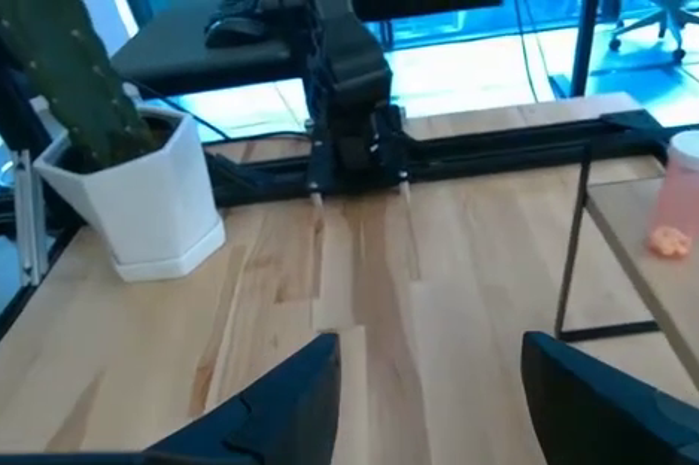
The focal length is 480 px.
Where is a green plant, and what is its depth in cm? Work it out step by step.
Pixel: (43, 27)
Opposite edges: (39, 91), (105, 50)
Span in pixels = sqrt((105 - 39)**2 + (91 - 50)**2) = 78 px
Physical span ~ 6.2 cm
Depth = focal length * physical span / span in pixels = 480 * 6.2 / 78 = 38.2 cm
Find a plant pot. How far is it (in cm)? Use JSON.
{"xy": [142, 200], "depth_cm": 44.5}
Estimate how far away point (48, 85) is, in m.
0.383
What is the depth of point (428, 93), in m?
2.933
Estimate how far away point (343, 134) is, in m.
0.551
